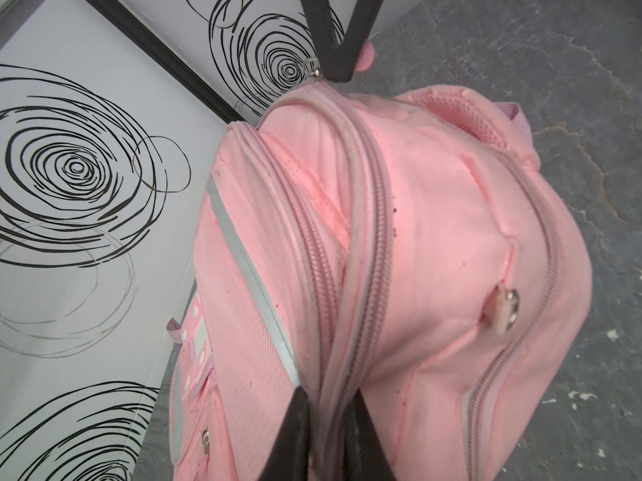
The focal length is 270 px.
Need depth of the spot at (442, 177) from the camera. -> The spot at (442, 177) sits about 3.7 inches away.
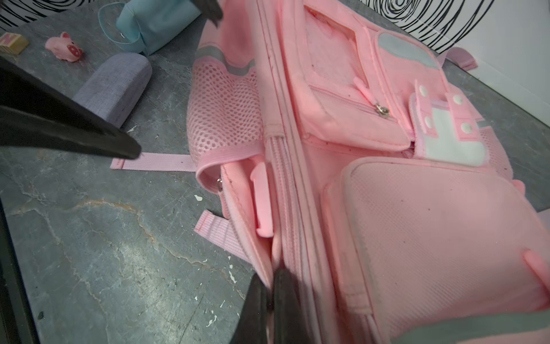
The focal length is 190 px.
Need depth of the spot at (213, 44) from the camera. -> The spot at (213, 44) sits about 5.7 inches away.
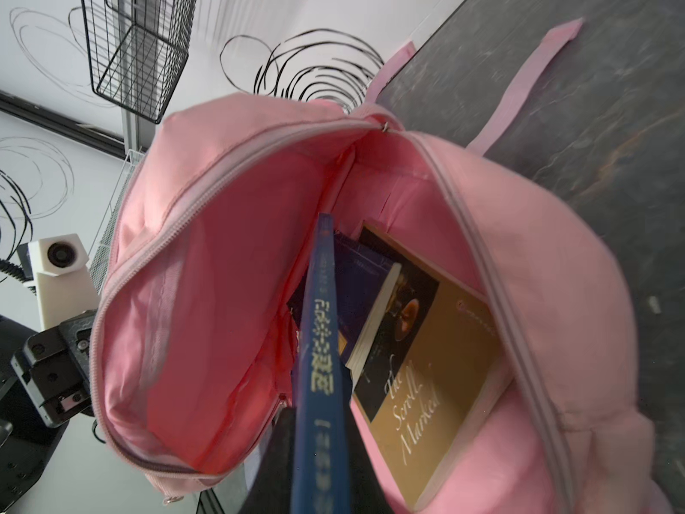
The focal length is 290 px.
Need depth of the spot at (36, 357) from the camera. -> The spot at (36, 357) sits about 7.8 inches away.
